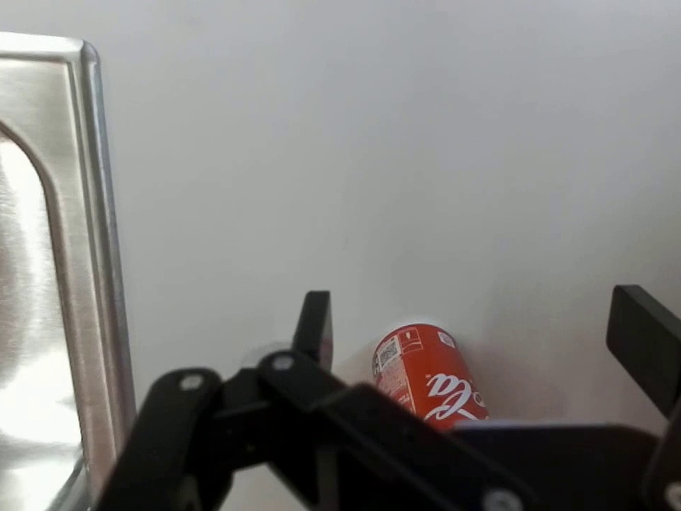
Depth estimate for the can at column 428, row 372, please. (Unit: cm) about 27.0 cm
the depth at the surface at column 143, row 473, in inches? about 3.4 in
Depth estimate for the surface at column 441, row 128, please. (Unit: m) about 0.275 m
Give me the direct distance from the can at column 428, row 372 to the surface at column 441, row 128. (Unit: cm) about 13.0 cm
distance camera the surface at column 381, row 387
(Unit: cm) about 28.7 cm
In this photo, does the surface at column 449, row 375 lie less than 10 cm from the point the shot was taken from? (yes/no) no
